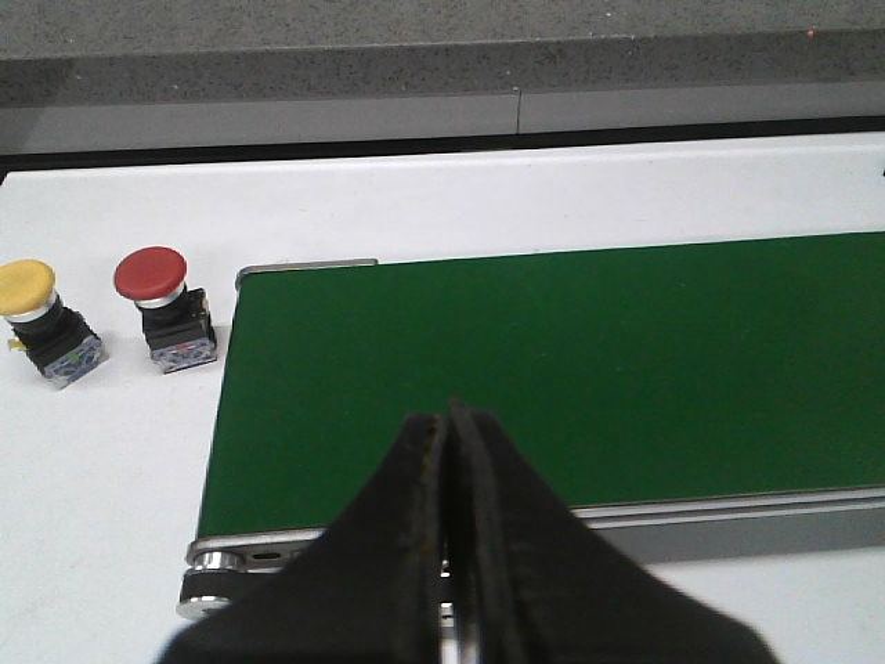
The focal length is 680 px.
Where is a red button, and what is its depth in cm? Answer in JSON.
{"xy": [154, 274], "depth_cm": 37.3}
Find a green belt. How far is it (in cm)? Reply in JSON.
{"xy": [595, 360], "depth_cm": 33.6}
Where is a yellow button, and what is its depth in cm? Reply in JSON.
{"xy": [31, 287], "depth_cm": 36.9}
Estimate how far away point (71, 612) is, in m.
0.329
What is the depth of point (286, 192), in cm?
52.4
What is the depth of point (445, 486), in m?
0.111
